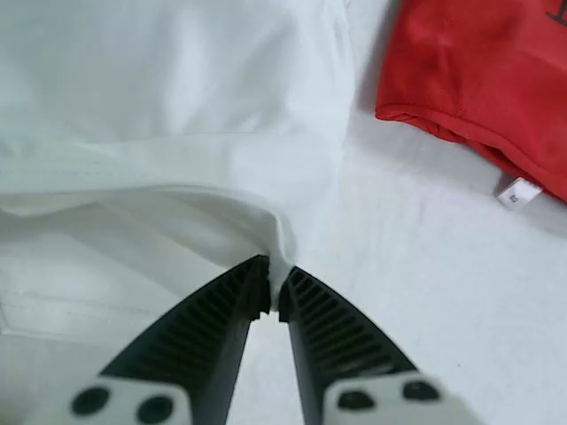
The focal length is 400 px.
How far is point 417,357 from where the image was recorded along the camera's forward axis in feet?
0.70

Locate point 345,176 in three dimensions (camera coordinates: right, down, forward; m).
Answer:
(0.027, -0.019, 0.204)

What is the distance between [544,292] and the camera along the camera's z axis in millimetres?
223

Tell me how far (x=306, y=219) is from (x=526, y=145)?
10.9 centimetres

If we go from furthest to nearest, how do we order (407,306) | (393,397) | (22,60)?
(407,306)
(22,60)
(393,397)

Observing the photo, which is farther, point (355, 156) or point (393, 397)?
point (355, 156)

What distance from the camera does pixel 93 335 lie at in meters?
0.19

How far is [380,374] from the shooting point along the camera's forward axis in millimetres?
84

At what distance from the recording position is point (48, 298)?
7.29 inches

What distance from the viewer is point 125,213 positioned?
0.591ft

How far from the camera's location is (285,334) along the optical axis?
7.95 inches

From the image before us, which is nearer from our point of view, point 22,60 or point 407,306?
point 22,60

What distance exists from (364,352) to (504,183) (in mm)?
165

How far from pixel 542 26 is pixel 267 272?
0.18m

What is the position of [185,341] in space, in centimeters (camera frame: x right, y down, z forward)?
(-2.5, 3.0, 9.4)

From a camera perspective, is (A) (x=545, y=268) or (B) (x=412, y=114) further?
(A) (x=545, y=268)

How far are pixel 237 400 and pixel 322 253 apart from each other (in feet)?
0.28

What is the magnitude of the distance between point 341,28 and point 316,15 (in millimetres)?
16

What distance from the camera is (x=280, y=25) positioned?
0.19m

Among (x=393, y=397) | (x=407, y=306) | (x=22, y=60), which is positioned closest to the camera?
(x=393, y=397)

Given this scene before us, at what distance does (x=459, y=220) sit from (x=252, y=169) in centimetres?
11.4

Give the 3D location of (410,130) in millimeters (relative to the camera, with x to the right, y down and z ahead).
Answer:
(62, -43, 208)

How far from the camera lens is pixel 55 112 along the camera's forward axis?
179 mm
